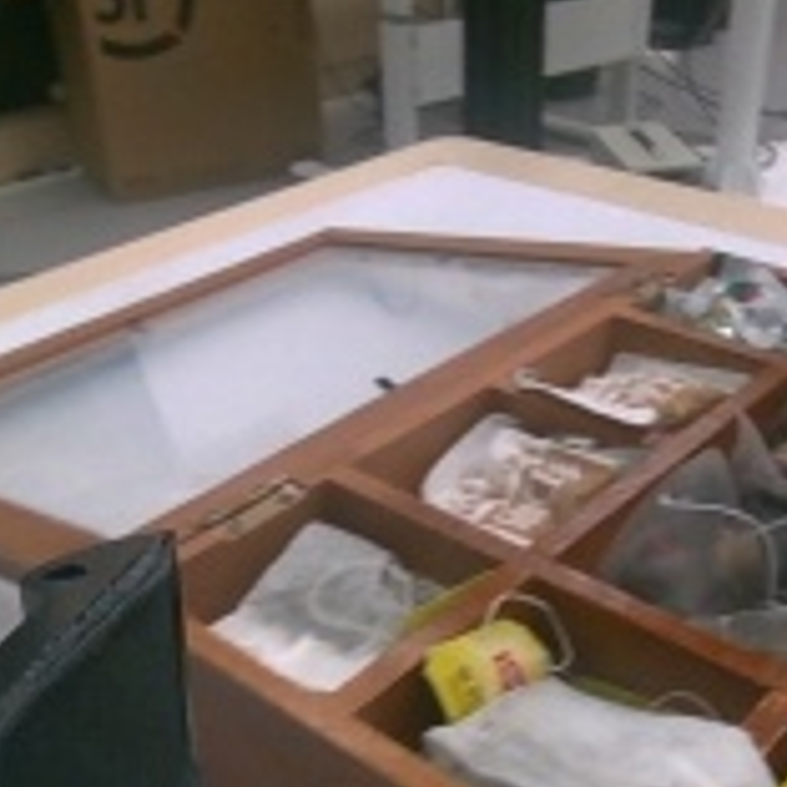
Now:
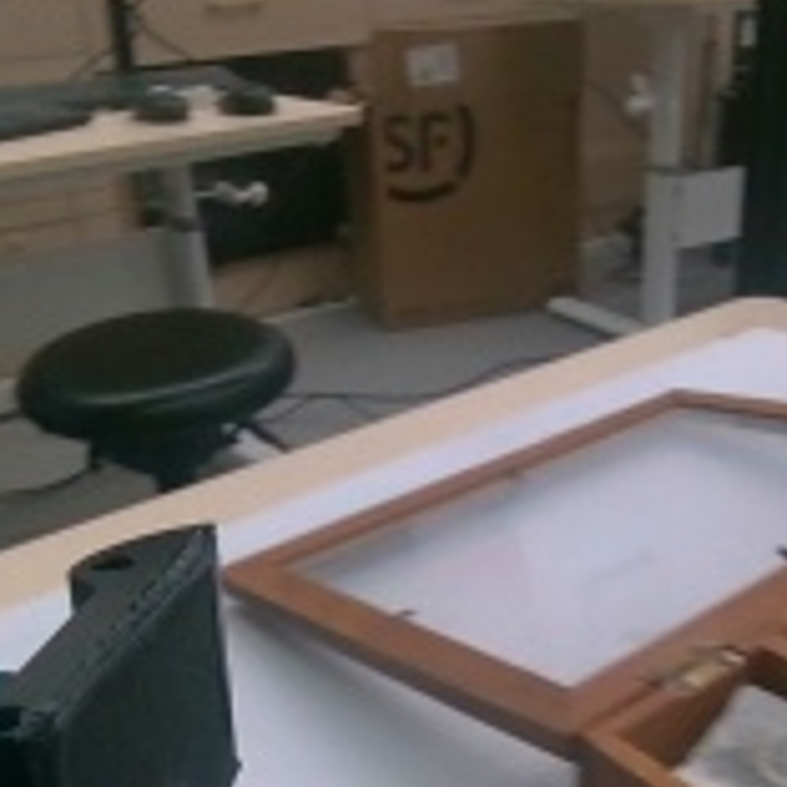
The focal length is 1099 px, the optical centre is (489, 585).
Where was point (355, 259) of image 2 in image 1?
[74, 124]
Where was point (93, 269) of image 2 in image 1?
out of view
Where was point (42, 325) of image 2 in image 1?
out of view
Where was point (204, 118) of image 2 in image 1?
out of view
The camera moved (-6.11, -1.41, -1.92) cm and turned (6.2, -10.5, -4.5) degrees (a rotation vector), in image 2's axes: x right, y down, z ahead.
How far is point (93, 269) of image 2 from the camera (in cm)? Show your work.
In image 1: out of view, so can't triangulate
Estimated depth ≈ 181.9 cm
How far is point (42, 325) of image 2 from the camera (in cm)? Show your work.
In image 1: out of view, so can't triangulate
Estimated depth ≈ 179.7 cm
